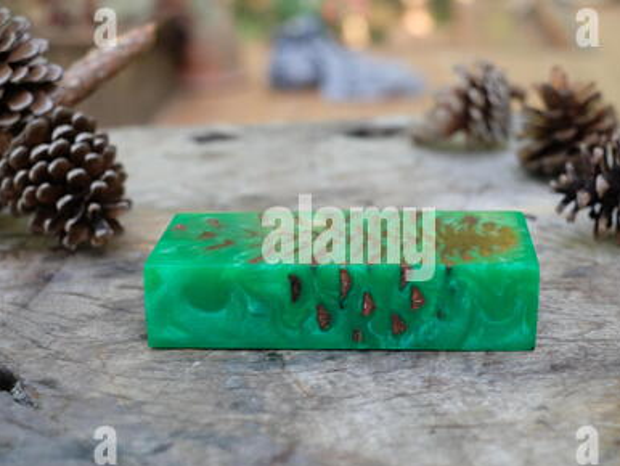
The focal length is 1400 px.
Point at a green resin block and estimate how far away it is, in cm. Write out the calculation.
Pixel: (341, 296)
Edges: (145, 290), (537, 290)
Span in the image = 537 - 145 = 392 px
Actual span ≈ 12.5 cm
Depth = focal length · actual span / span in the image = 1400 · 12.5 / 392 = 44.6 cm
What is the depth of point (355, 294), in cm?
44.5
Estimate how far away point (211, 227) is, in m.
0.48
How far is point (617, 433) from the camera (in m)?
0.40
